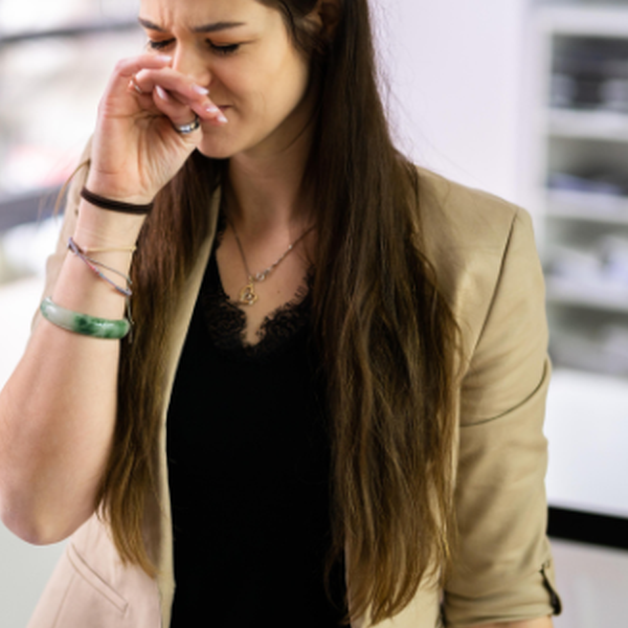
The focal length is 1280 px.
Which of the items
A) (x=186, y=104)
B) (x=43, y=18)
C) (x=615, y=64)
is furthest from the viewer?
(x=615, y=64)

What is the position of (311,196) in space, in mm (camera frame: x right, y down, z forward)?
(-3, -107, 1164)

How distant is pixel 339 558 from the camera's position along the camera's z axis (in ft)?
3.66

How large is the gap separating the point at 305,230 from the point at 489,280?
171mm

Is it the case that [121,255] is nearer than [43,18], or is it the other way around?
[121,255]

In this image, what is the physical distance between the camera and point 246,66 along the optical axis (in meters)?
1.04

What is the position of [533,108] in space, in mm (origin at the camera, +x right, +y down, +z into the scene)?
(886, -834, 5227)

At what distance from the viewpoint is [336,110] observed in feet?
3.61

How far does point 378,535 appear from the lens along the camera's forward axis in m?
1.09

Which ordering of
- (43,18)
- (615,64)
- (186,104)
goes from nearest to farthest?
(186,104), (43,18), (615,64)

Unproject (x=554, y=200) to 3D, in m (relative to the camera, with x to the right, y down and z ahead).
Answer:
(0.99, -0.47, 5.36)

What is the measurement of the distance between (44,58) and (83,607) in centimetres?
266

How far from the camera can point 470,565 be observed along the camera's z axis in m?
1.16

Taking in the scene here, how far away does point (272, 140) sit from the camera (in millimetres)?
1142

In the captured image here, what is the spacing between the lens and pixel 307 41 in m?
1.09

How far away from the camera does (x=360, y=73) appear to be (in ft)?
3.62

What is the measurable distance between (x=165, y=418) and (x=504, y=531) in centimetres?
31

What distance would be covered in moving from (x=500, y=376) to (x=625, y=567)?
884mm

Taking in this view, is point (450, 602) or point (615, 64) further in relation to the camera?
point (615, 64)

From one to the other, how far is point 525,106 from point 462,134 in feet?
1.84

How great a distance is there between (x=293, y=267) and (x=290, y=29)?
22cm

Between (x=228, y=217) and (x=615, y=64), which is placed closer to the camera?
(x=228, y=217)

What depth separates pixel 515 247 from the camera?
112 centimetres
